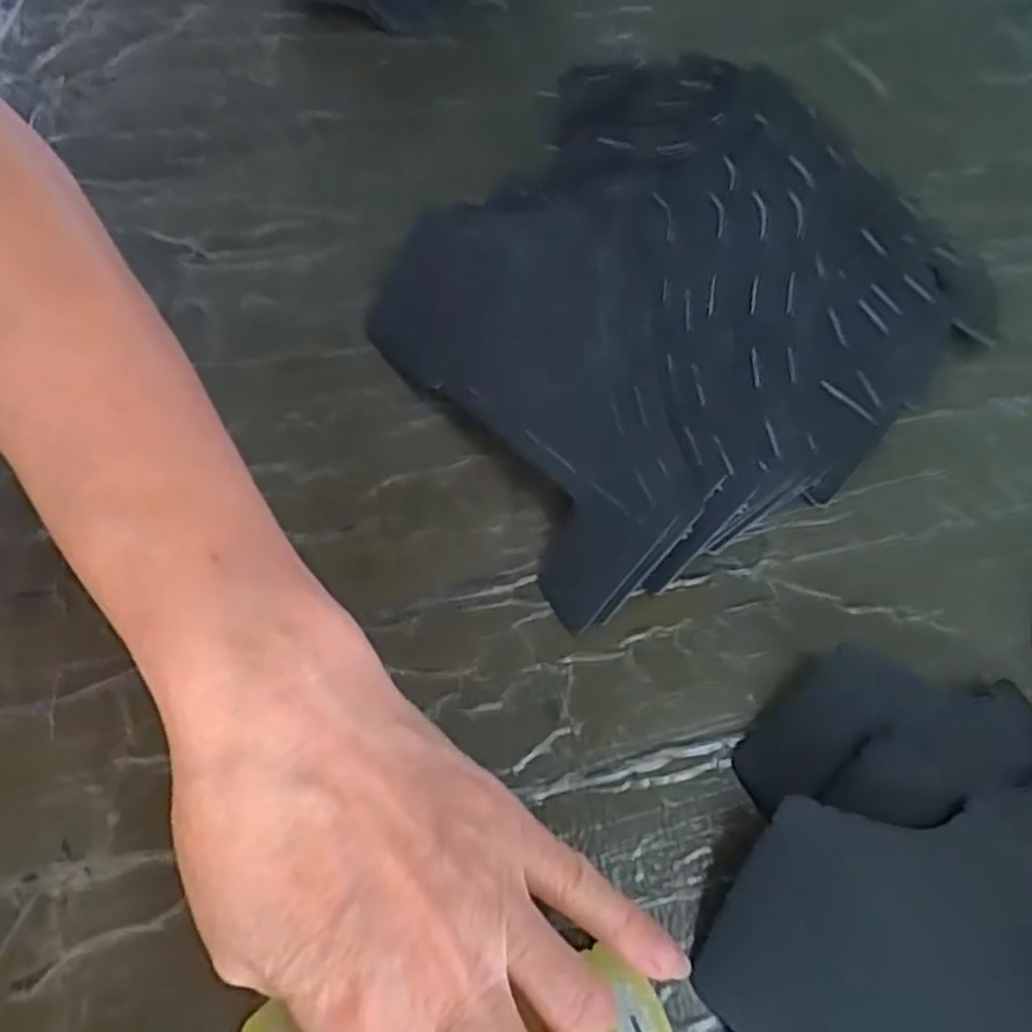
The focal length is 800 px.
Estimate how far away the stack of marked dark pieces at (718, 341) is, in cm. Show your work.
Opposite edges: (545, 599), (934, 222)
True span ≈ 25.3 cm
Apparent span = √((934 − 545)² + (599 − 222)²) = 542 px
Depth = focal length × true span / apparent span = 800 × 25.3 / 542 = 37.3 cm
